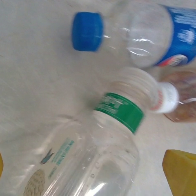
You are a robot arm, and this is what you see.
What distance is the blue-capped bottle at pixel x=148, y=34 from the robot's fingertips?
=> About 107mm
